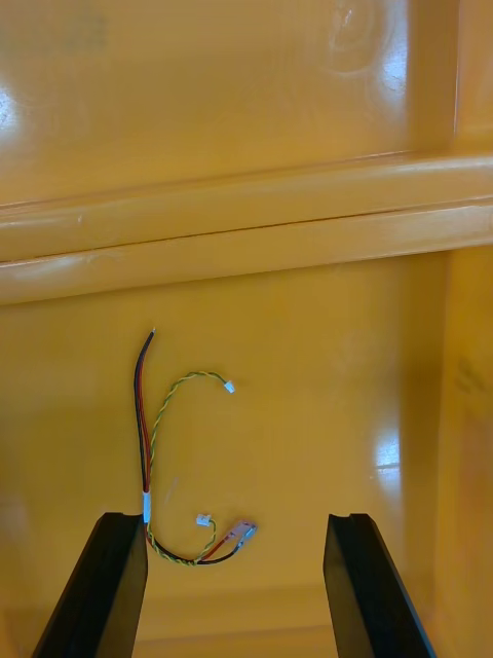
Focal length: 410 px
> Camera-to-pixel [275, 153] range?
Approximately 189 millimetres.
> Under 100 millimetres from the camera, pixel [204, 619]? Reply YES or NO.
NO.
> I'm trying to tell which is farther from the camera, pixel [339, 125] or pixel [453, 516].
Pixel [453, 516] is deeper.
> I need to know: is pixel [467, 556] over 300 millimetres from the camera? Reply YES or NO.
NO.
